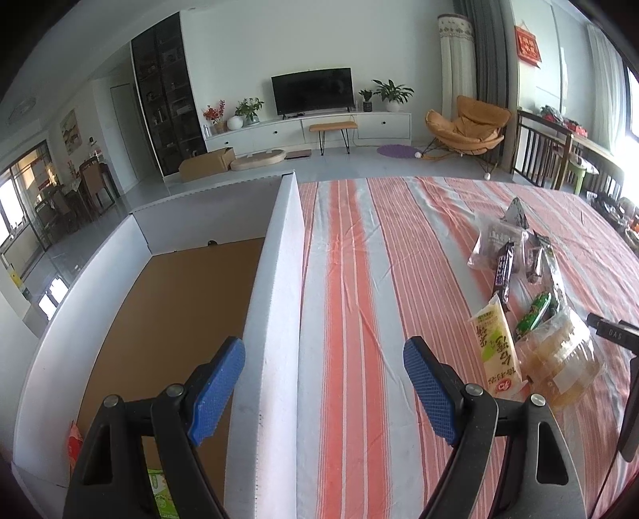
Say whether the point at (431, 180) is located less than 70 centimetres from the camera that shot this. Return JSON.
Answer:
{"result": true}
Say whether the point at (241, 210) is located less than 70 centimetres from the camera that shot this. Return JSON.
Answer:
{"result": true}
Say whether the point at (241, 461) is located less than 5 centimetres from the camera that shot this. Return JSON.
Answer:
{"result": false}
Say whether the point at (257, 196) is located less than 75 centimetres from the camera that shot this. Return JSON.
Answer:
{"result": true}
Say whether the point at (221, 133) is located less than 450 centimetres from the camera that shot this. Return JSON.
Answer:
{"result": true}
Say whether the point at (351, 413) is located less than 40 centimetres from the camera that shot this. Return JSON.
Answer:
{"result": true}
